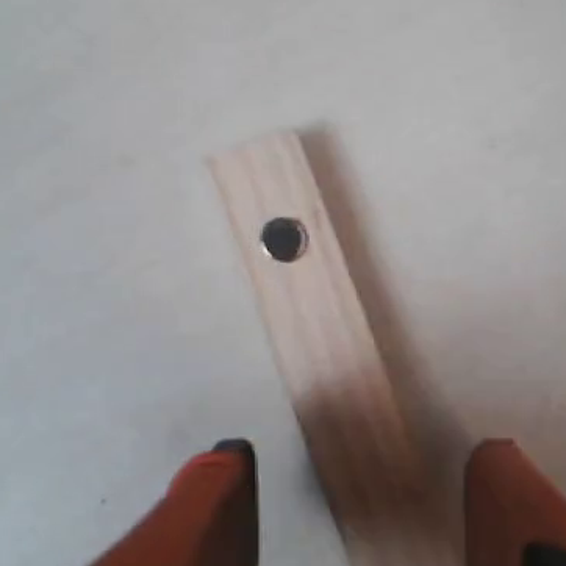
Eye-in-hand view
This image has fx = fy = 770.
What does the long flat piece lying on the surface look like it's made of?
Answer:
Wood, by the look of it.
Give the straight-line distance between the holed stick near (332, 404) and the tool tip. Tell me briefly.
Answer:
That's about 18 millimeters.
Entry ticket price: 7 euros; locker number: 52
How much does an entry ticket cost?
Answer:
7 euros
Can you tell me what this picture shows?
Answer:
A flat, pale strip with a dark round spot near one end lies on a light grey surface, with two orange and black gripper fingers at the bottom edge.
